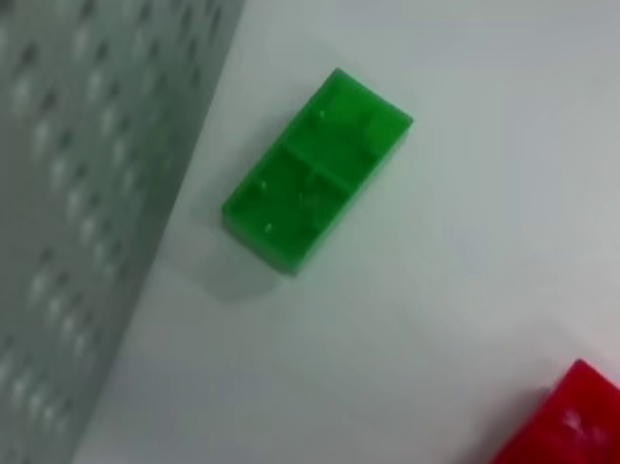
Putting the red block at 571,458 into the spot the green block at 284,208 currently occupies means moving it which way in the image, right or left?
left
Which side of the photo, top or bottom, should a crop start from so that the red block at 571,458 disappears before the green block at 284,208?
bottom
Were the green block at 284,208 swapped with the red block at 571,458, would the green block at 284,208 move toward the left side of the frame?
no
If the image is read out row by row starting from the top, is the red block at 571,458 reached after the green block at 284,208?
yes
